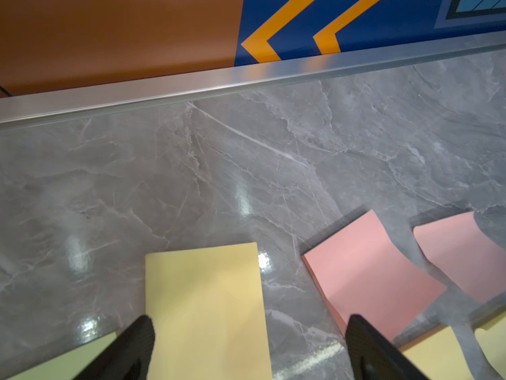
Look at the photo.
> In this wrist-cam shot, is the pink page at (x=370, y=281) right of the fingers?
yes
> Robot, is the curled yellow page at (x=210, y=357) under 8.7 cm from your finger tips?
yes
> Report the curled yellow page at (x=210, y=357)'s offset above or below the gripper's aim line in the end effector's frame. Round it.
It's 6 cm down in the gripper's frame.
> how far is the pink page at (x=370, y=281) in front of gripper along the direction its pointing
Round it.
Around 7 cm to go.
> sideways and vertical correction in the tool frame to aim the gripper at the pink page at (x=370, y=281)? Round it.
Move the gripper 9 cm right and 5 cm down.
